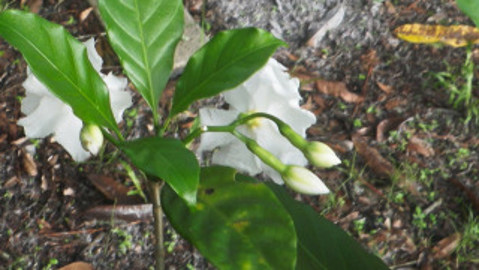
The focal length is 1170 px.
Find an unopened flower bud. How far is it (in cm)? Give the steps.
Location: (310, 147)
Endpoints: (277, 125), (339, 164)
Span in the image = √((339 - 277)² + (164 - 125)²) = 73 px
True span ≈ 4.8 cm
Depth = focal length × true span / span in the image = 1170 × 4.8 / 73 = 76.9 cm
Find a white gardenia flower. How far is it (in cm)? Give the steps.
Location: (261, 131)
Endpoints: (220, 164), (295, 78)
Span in the image = √((295 - 220)² + (164 - 78)²) = 114 px
True span ≈ 7.8 cm
Depth = focal length × true span / span in the image = 1170 × 7.8 / 114 = 80.1 cm
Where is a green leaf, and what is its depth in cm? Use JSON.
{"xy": [139, 9], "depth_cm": 82.5}
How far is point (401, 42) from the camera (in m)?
1.297
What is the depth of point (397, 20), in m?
1.321
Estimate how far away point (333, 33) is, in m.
1.308
